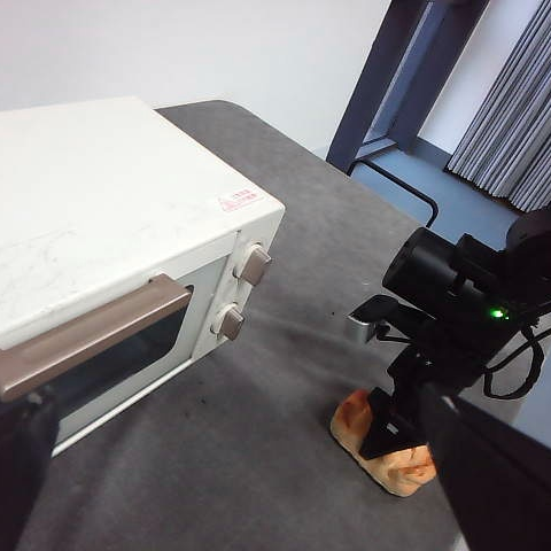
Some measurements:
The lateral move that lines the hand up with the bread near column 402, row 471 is 0.147 m right.
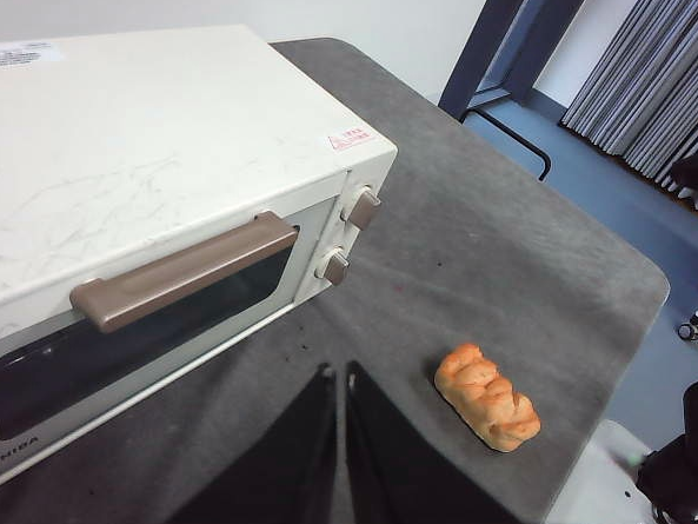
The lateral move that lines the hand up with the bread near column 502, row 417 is 0.145 m right.
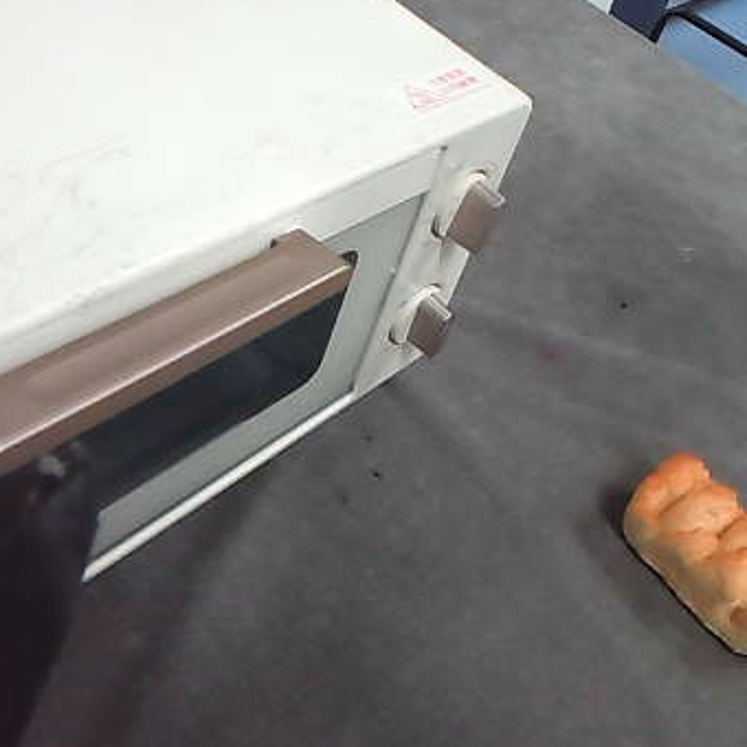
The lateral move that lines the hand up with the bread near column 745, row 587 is 0.144 m right.
